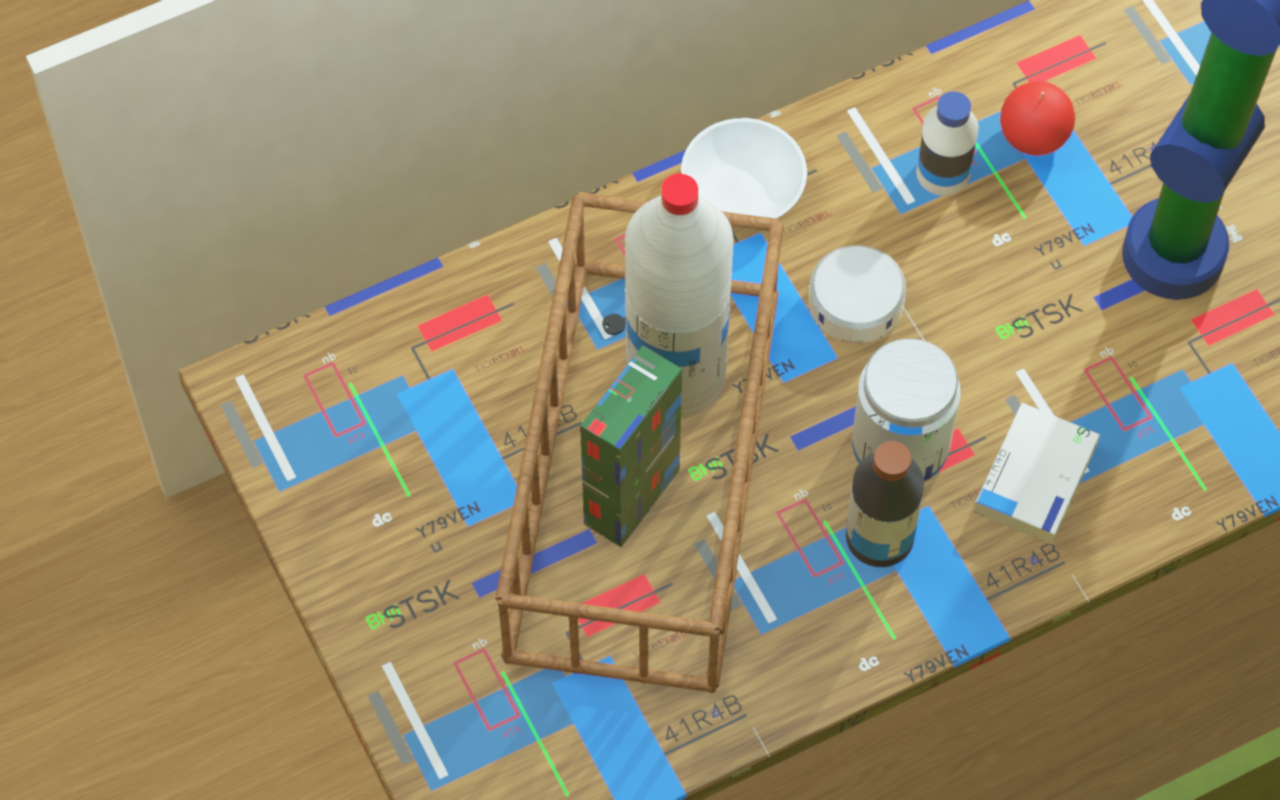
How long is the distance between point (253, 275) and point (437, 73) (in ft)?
1.012

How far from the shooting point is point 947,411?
101.87 inches

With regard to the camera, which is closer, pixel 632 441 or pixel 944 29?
pixel 632 441

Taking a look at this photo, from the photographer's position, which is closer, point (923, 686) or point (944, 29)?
point (923, 686)

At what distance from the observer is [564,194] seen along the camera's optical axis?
3.301m

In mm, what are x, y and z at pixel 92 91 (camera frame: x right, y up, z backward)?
(-486, 274, -2751)

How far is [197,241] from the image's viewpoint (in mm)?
3034

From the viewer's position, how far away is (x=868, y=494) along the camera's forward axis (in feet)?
8.364

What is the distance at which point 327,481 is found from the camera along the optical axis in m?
2.682

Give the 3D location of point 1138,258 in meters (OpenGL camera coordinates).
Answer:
(0.442, 0.126, -2.747)

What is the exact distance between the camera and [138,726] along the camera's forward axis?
3310 millimetres

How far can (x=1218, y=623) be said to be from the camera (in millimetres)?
3366

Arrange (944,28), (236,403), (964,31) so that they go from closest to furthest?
(236,403), (964,31), (944,28)

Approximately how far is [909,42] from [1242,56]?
0.958m

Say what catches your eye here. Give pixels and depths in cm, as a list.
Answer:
- can (857, 294): 272.9 cm
- key (614, 324): 275.1 cm

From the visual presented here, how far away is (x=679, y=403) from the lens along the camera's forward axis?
101.18 inches

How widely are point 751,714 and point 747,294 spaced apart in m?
0.398

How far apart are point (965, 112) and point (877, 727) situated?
83.9 centimetres
